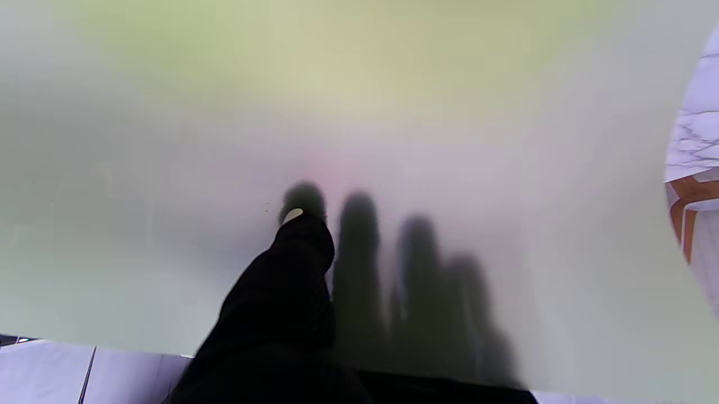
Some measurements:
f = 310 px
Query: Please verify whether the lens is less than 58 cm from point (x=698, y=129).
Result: Yes
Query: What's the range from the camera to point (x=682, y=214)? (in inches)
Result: About 15.7 in
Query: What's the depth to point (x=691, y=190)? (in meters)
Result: About 0.390 m
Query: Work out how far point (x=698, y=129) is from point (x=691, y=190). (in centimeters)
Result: About 22.0 cm
